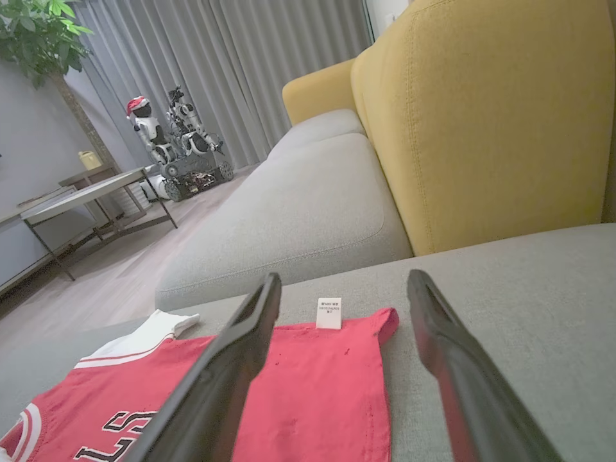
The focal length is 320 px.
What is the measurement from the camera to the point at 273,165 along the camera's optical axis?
132.2 centimetres

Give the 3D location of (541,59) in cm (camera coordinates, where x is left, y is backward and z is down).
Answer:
(-29.0, -37.6, -21.5)

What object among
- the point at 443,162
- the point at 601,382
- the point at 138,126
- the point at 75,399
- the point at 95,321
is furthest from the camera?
the point at 138,126

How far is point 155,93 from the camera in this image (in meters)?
3.647

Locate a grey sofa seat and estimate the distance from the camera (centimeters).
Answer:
(301,199), 79.6 centimeters

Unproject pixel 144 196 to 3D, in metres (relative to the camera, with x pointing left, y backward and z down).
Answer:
(1.700, -3.507, -0.350)

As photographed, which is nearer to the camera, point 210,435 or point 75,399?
point 210,435

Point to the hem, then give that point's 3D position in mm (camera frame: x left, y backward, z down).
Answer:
[326, 385], at (-16, -254, 129)

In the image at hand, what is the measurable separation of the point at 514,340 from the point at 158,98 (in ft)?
13.567

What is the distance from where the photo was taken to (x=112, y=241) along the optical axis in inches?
106.51

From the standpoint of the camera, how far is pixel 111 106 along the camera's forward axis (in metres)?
3.715

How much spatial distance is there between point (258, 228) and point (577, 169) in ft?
1.935

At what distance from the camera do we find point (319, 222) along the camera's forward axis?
25.94 inches

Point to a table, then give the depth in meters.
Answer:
[90, 193], 2.019 meters

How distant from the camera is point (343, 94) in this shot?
260.1 cm

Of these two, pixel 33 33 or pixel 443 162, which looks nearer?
pixel 443 162

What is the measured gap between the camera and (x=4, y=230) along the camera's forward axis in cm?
214.5

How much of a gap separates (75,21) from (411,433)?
4179mm

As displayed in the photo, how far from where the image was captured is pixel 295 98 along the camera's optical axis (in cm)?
277.4

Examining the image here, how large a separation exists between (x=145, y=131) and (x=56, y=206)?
1795 millimetres
